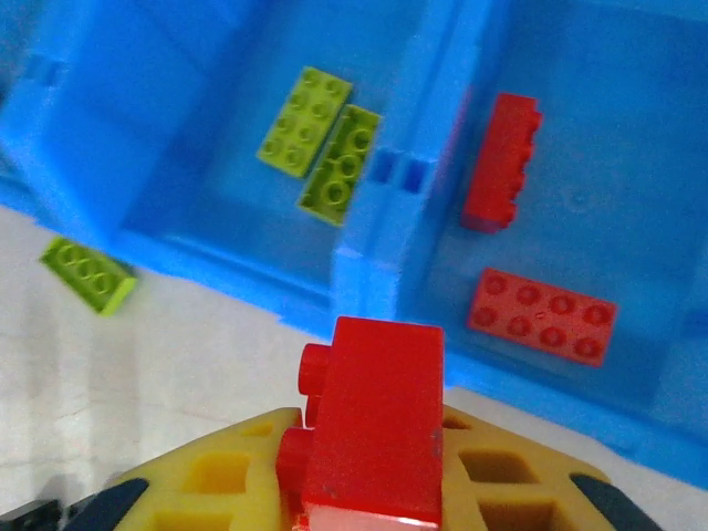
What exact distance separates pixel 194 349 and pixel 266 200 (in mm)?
102

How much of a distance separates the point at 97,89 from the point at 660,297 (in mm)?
284

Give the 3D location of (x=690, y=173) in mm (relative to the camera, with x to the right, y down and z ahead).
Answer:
(177, -49, 222)

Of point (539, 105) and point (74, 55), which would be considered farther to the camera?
point (539, 105)

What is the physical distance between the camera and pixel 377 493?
0.062 metres

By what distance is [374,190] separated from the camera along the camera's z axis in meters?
0.140

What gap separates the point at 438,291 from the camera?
0.238 meters

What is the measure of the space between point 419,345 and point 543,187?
19.4 cm

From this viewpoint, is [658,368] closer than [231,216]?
Yes

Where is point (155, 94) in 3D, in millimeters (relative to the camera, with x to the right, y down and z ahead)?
(-98, -87, 218)

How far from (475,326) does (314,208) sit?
0.105 metres

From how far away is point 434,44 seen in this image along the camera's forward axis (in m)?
0.142

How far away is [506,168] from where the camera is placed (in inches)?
8.25

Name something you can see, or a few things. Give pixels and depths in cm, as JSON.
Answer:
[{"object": "red brick", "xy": [374, 419], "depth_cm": 6.8}]

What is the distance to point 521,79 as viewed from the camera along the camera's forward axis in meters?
0.246

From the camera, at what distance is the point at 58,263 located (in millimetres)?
283

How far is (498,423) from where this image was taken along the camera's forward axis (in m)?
0.228

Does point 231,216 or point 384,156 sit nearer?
point 384,156
